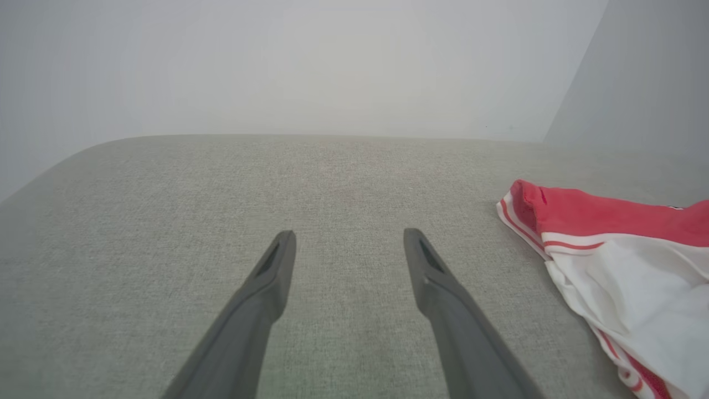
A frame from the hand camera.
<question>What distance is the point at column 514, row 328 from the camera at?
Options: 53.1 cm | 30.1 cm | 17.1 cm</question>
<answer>17.1 cm</answer>
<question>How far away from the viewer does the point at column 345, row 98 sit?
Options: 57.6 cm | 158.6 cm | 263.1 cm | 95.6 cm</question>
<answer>57.6 cm</answer>
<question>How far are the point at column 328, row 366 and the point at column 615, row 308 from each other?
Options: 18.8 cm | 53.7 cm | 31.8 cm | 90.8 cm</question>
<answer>18.8 cm</answer>
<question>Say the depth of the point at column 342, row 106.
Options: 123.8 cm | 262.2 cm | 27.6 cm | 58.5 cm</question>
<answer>58.5 cm</answer>
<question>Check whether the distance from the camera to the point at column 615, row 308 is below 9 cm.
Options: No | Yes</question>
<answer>No</answer>
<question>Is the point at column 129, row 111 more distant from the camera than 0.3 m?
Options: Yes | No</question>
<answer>Yes</answer>
